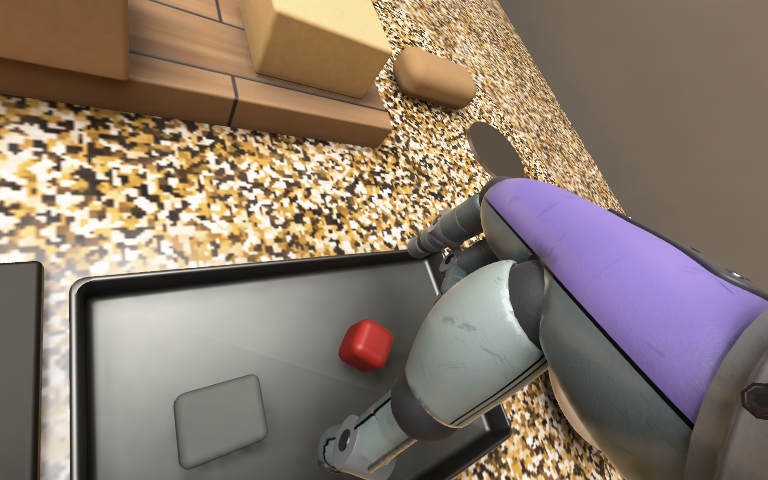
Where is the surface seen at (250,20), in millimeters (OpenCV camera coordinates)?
(-92, -151, 233)

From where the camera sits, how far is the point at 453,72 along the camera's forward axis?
1.272 feet

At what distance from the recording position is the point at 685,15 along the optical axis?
0.617 metres

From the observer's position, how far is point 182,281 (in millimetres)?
169

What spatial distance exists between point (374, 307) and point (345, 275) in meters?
0.030

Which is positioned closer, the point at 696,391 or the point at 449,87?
the point at 696,391

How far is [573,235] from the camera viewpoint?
0.076 metres

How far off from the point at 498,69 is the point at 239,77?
0.516m

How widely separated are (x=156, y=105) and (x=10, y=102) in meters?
0.063

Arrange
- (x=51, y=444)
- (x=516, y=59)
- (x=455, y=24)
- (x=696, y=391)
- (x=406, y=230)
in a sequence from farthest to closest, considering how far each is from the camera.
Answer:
1. (x=516, y=59)
2. (x=455, y=24)
3. (x=406, y=230)
4. (x=51, y=444)
5. (x=696, y=391)

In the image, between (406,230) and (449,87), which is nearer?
(406,230)

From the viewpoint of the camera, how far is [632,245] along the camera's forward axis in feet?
0.217

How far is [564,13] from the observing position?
0.781 metres

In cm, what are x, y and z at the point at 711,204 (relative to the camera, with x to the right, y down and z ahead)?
(58.3, -6.3, 60.2)

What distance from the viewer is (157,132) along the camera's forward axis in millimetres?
207

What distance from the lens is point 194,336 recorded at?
0.168m

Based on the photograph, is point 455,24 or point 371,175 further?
point 455,24

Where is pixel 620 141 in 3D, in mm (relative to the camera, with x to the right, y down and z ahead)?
(494, -206, 706)

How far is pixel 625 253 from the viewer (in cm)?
6.5

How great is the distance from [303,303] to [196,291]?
5.8cm

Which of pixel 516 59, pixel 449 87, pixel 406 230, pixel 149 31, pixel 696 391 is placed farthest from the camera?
pixel 516 59

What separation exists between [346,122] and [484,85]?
0.354 meters

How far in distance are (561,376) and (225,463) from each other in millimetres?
157
